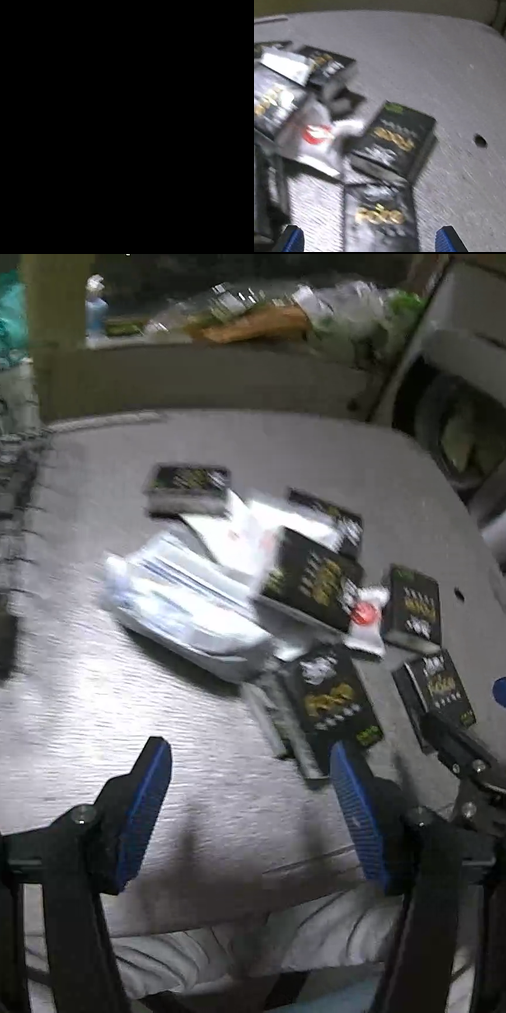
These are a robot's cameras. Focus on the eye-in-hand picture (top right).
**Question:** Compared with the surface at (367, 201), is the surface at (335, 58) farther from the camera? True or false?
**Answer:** True

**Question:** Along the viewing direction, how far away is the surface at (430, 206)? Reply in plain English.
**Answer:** The camera is 16.6 cm from the surface at (430, 206).

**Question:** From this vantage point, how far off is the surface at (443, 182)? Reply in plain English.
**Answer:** Close to 17.9 cm.

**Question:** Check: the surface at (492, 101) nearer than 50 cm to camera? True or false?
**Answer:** True

